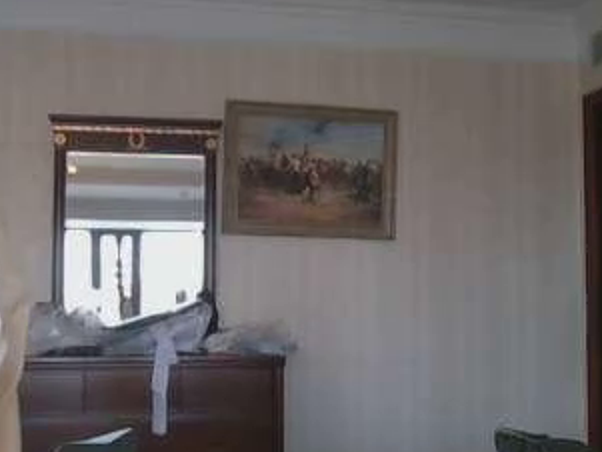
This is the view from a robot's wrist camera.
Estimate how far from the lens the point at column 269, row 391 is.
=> Its depth is about 3.07 metres.
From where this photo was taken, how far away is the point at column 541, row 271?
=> 3.87 metres, roughly.
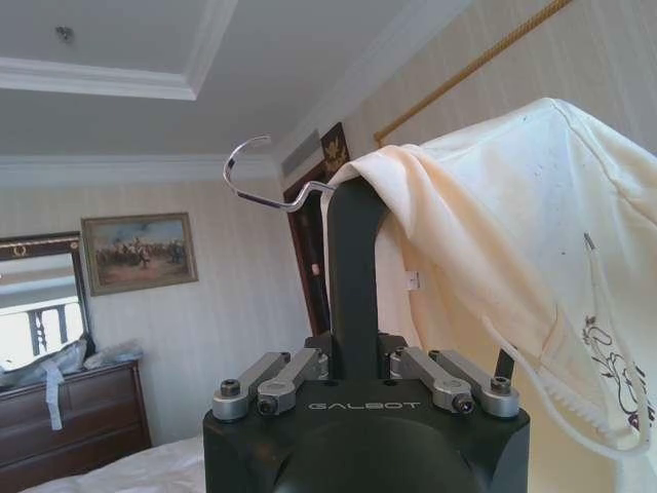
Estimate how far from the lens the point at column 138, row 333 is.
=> Its depth is about 3.18 metres.
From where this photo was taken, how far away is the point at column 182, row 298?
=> 3.40 metres, roughly.
